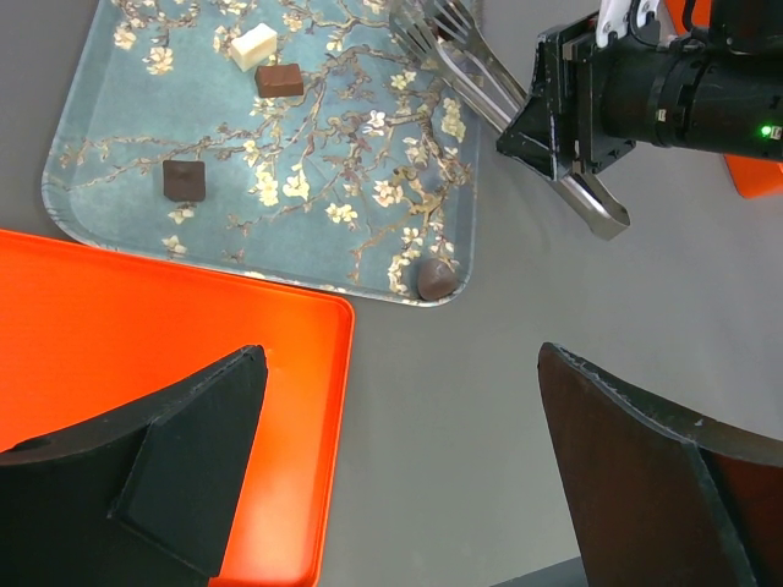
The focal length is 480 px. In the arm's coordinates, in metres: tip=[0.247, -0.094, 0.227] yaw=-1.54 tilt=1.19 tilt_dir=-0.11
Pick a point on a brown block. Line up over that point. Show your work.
Brown block: at (279, 81)
Going straight down, the gripper lands at: (307, 404)
Gap right in the image ≈ -0.040 m
Gap up in the image ≈ 0.242 m
Image right, in the arm's axes = (cos(yaw), sin(yaw)) = (cos(-1.54), sin(-1.54)) = (0.031, -1.000)
Image up, in the arm's axes = (-sin(yaw), cos(yaw)) = (1.000, 0.031)
Move = gap right × image right + gap up × image up = -0.040 × (0.031, -1.000) + 0.242 × (1.000, 0.031) = (0.241, 0.048) m
Goal = tip + move = (0.247, -0.094) + (0.241, 0.048) = (0.488, -0.046) m
Distance to move = √(0.241² + 0.048²) = 0.246 m
Lined up to begin with (within 0.02 m)? 0.246 ≥ 0.02, so no
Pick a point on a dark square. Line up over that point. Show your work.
Dark square: at (184, 179)
Going straight down, the gripper lands at: (307, 404)
Gap right in the image ≈ -0.097 m
Gap up in the image ≈ 0.147 m
Image right, in the arm's axes = (cos(yaw), sin(yaw)) = (cos(-1.54), sin(-1.54)) = (0.031, -1.000)
Image up, in the arm's axes = (-sin(yaw), cos(yaw)) = (1.000, 0.031)
Move = gap right × image right + gap up × image up = -0.097 × (0.031, -1.000) + 0.147 × (1.000, 0.031) = (0.144, 0.102) m
Goal = tip + move = (0.247, -0.094) + (0.144, 0.102) = (0.391, 0.008) m
Distance to move = √(0.144² + 0.102²) = 0.176 m
Lined up to begin with (within 0.02 m)? 0.176 ≥ 0.02, so no
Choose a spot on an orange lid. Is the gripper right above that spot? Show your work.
Orange lid: at (159, 343)
Going straight down, the gripper lands at: (307, 404)
Gap right in the image ≈ -0.100 m
Gap up in the image ≈ 0.037 m
Image right, in the arm's axes = (cos(yaw), sin(yaw)) = (cos(-1.54), sin(-1.54)) = (0.031, -1.000)
Image up, in the arm's axes = (-sin(yaw), cos(yaw)) = (1.000, 0.031)
Move = gap right × image right + gap up × image up = -0.100 × (0.031, -1.000) + 0.037 × (1.000, 0.031) = (0.034, 0.101) m
Goal = tip + move = (0.247, -0.094) + (0.034, 0.101) = (0.281, 0.007) m
Distance to move = √(0.034² + 0.101²) = 0.107 m
Lined up (within 0.02 m)? 0.107 ≥ 0.02, so no
